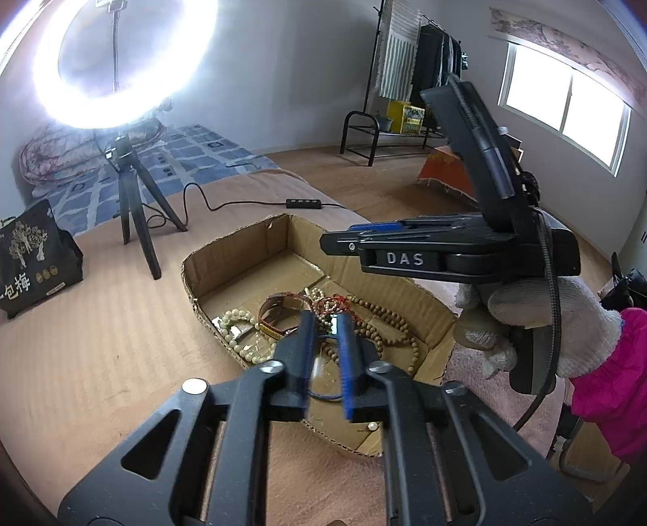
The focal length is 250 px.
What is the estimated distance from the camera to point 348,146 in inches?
81.74

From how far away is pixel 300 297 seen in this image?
270 mm

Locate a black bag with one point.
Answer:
(31, 259)

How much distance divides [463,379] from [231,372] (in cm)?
25.3

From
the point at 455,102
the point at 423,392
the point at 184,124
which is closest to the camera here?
the point at 423,392

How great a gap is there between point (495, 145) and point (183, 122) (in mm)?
1653

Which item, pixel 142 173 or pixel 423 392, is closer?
pixel 423 392

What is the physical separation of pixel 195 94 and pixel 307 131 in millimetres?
977

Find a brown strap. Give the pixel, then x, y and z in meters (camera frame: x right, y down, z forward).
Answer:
(273, 304), at (-0.056, 0.054, 0.266)

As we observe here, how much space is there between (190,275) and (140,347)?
0.352ft

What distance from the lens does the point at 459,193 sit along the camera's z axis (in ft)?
4.67

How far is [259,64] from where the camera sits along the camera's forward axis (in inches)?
49.76

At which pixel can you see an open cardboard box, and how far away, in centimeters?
(238, 251), 29.6 centimeters

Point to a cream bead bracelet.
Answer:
[238,323]

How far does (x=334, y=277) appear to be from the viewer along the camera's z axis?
0.32 meters

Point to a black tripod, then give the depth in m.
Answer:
[133, 210], 0.261 m

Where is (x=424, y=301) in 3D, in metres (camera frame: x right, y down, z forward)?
(0.107, 0.049, 0.248)

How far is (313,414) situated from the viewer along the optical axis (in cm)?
19.0

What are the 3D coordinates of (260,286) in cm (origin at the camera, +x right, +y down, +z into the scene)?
(-7.9, 3.9, 30.0)

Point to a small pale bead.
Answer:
(372,425)

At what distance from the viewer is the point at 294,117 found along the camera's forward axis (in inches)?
67.47

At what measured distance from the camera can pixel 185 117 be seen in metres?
1.19

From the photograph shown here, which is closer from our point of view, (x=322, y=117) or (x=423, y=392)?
(x=423, y=392)
